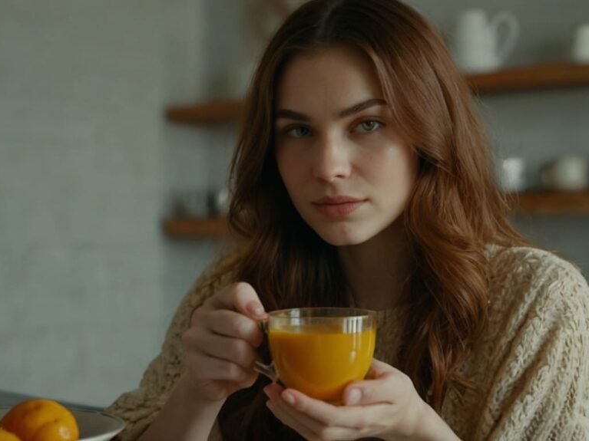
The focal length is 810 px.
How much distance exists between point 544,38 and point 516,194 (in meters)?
0.69

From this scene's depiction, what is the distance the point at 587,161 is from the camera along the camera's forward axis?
2.97m

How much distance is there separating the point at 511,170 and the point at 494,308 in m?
1.61

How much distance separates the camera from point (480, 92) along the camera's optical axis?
3.06 m

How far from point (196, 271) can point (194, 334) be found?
2625mm

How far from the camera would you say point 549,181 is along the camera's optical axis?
9.43 ft

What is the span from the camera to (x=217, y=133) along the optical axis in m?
3.80

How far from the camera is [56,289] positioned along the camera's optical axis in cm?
291

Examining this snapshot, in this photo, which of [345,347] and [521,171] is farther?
[521,171]

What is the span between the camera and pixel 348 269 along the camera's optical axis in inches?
63.1

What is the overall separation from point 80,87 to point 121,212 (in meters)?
0.53

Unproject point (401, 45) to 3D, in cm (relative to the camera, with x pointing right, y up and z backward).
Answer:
(18, 29, -135)

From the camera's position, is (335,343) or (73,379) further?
(73,379)

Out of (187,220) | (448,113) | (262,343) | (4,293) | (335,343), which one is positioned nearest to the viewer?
(335,343)

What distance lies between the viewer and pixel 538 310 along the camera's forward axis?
1300 millimetres

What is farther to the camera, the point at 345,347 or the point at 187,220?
the point at 187,220

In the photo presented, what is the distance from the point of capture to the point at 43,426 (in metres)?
0.98

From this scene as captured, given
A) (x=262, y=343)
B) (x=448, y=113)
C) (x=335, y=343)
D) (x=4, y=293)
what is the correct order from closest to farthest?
(x=335, y=343)
(x=262, y=343)
(x=448, y=113)
(x=4, y=293)

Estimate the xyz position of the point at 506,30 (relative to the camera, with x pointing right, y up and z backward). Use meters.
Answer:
(0.82, 0.74, -3.12)

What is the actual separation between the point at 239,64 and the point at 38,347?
5.20 ft

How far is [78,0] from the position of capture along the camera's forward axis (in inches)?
120

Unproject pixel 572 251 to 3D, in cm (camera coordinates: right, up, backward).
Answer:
(105, -12, -305)

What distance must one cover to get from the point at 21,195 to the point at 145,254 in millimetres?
757
